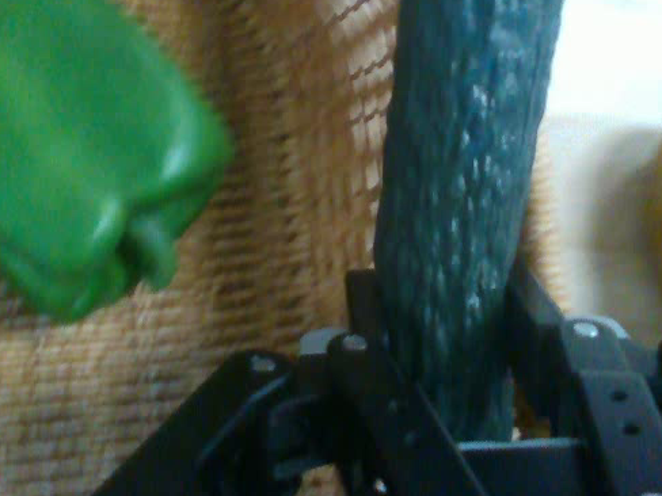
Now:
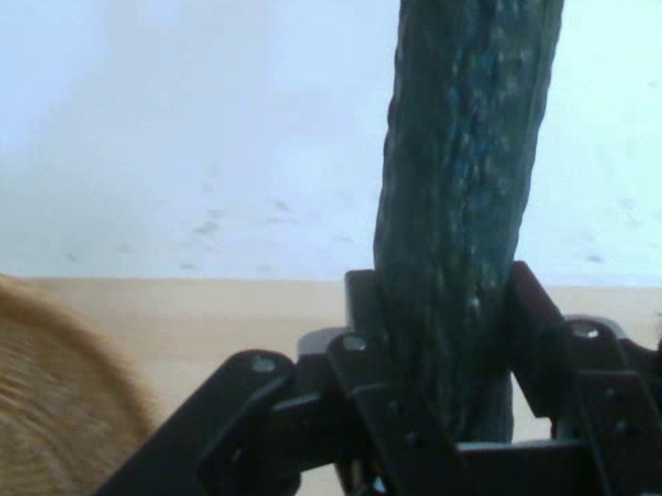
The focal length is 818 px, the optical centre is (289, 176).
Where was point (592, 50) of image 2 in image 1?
out of view
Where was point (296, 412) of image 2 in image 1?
moved
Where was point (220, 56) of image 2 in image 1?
out of view
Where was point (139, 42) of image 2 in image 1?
out of view
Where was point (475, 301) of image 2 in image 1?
moved
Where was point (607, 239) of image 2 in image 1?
out of view
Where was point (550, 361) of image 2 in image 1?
on the gripper
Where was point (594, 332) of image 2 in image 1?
on the gripper
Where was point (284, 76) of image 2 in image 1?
out of view
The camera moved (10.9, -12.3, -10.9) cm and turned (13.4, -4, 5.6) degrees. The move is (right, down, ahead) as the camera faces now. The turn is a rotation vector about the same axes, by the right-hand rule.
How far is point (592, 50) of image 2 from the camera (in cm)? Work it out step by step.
Same point in image 1: out of view, so can't triangulate
Depth by eye: about 57.9 cm
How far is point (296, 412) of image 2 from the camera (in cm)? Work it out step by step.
Same point in image 1: it moved, so can't triangulate
Depth by eye: about 13.0 cm
